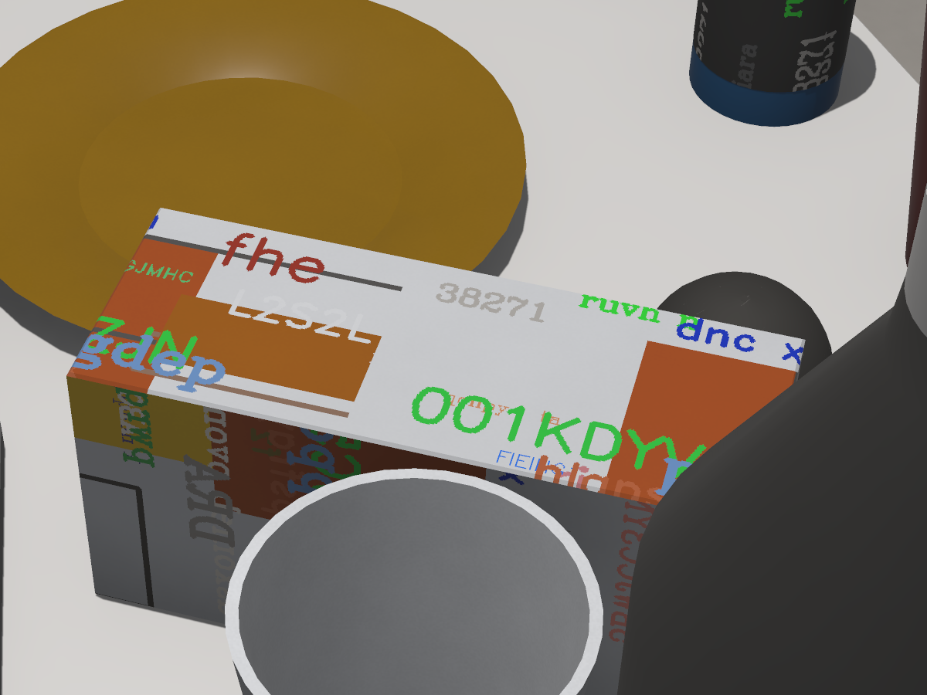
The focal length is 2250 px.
What is the true 3D distance from the box at (378, 381) to the plate at (246, 137)?

8.5 in

What is the true 3D distance from the spot at pixel (758, 113) to the spot at pixel (197, 527)?

11.0 in

What is the true 3D distance from the spot at pixel (369, 218) to the spot at pixel (744, 279)?

5.7 in

What is the true 3D distance from the spot at pixel (107, 636) to the spot at pixel (429, 177)?

8.0 in

Does the camera see the box at (378, 381) from a shorter distance than the plate at (246, 137)?

yes

How far back from the lens is the spot at pixel (197, 527)?

23.1 in

